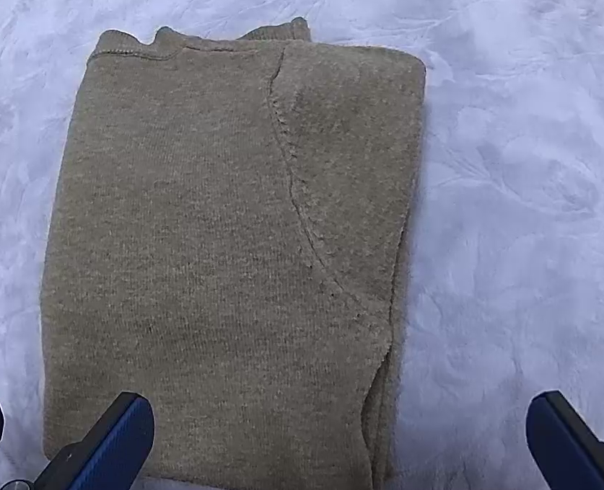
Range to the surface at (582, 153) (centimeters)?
23.9 centimeters.
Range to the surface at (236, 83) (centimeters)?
24.3 centimeters.
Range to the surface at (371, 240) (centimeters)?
20.4 centimeters.
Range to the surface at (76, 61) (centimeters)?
32.9 centimeters.
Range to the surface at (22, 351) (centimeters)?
27.0 centimeters.
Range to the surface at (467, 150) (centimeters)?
25.1 centimeters.
